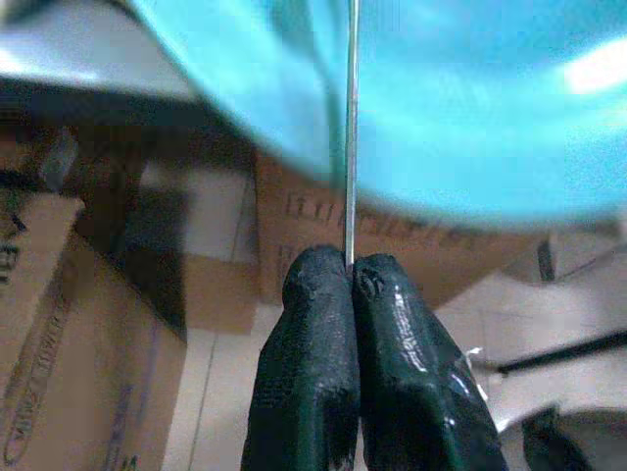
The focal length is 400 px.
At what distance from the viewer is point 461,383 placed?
60 mm

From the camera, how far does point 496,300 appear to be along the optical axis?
0.842 m

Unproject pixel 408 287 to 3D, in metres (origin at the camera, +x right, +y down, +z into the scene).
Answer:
(0.017, 0.010, 0.076)

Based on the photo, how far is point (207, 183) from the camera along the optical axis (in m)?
0.865

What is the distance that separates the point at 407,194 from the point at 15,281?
0.253 meters

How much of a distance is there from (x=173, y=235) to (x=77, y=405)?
53.4cm

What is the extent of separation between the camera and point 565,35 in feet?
0.445

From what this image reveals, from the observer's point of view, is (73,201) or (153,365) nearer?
(73,201)

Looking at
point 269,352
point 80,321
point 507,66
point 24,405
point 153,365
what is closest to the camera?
point 269,352

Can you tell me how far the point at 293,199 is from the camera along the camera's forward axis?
43.6 cm

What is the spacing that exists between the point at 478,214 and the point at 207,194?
31.44 inches

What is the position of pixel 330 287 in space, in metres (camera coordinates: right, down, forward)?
(0.003, 0.010, 0.075)

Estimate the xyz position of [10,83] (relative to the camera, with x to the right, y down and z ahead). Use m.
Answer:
(-0.098, -0.048, 0.127)

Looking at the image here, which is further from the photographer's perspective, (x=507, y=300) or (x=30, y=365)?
(x=507, y=300)

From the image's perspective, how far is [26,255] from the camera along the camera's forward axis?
0.821 feet

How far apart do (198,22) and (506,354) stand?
2.883 feet

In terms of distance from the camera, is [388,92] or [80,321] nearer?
[388,92]

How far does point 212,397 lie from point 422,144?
0.714m

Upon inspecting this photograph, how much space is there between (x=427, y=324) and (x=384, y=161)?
0.058 m

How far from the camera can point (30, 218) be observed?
10.18 inches

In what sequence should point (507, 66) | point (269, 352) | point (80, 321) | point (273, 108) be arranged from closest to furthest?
1. point (269, 352)
2. point (273, 108)
3. point (507, 66)
4. point (80, 321)

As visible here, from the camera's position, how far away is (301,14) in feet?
0.405

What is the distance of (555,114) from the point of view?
12.9 cm
